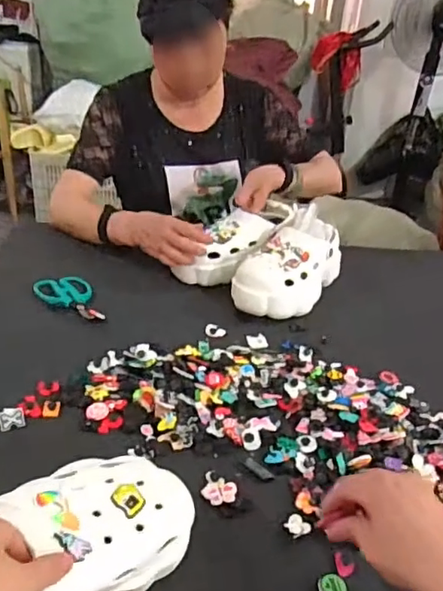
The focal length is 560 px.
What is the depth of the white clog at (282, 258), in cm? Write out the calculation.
Edges: (333, 227), (248, 314)
Real size ≈ 20.3 cm
Size in pixels = √((333 − 248)² + (314 − 227)²) = 122 px
Distance from the camera = focal length × real size ÷ size in pixels = 560 × 20.3 ÷ 122 = 93.2 cm
